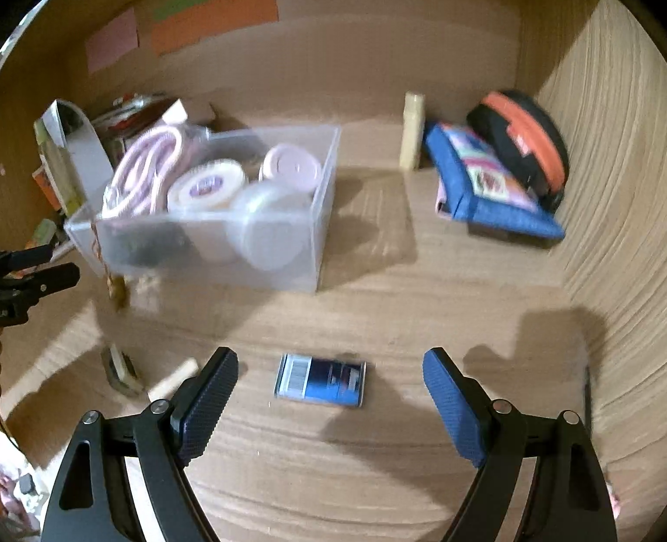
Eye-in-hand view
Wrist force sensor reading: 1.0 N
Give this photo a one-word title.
Clutter
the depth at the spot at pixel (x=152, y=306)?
About 189 mm
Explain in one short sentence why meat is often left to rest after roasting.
Resting helps the meat hold on to its juices when it is cut.
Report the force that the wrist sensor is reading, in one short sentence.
The wrist sensor is reading 1.0 N.
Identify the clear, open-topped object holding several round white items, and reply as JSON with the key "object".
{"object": "plastic box"}
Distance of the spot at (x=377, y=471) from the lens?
About 111 mm
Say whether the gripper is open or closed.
The gripper is open.
